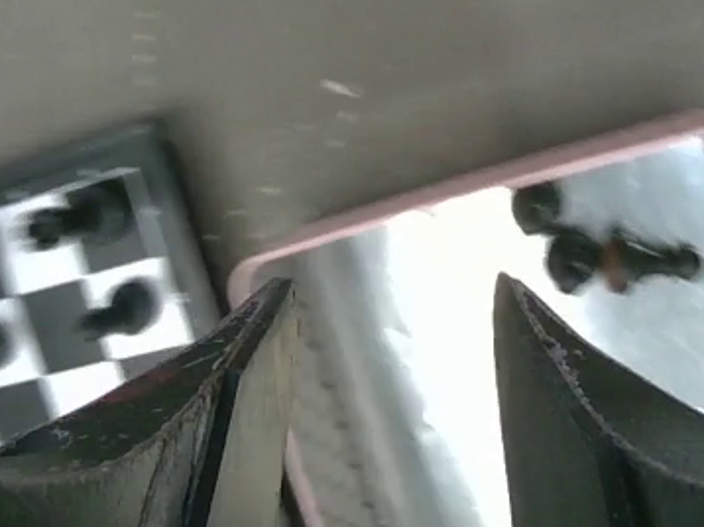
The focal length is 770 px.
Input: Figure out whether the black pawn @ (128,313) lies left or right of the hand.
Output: left
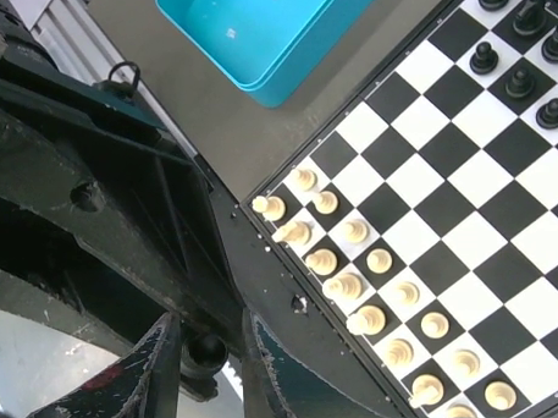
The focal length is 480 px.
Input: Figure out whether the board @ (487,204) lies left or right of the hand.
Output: right
